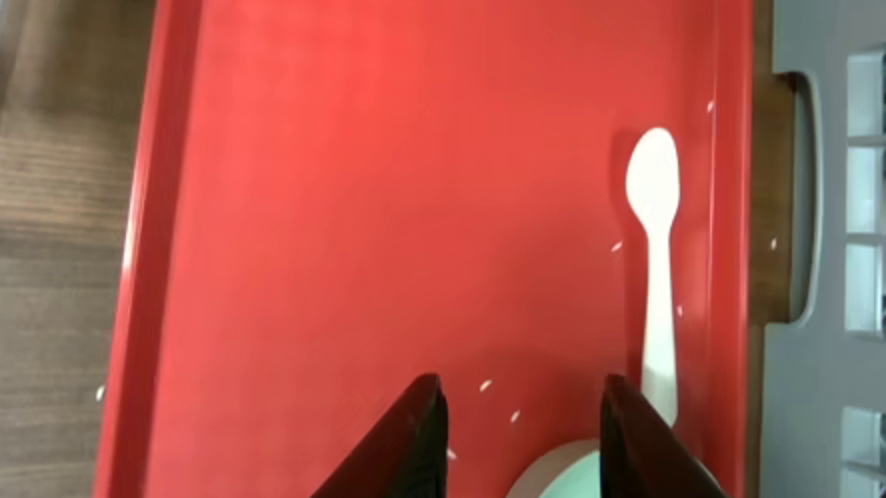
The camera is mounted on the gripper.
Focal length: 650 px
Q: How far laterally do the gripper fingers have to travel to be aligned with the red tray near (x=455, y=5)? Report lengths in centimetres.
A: About 3.6 centimetres to the left.
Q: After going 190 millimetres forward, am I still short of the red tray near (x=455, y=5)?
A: yes
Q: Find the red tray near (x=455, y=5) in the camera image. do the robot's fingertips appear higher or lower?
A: In the camera image, the robot's fingertips appear lower than the red tray near (x=455, y=5).
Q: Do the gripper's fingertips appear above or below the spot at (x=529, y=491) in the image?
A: The gripper's fingertips appear above the spot at (x=529, y=491) in the image.
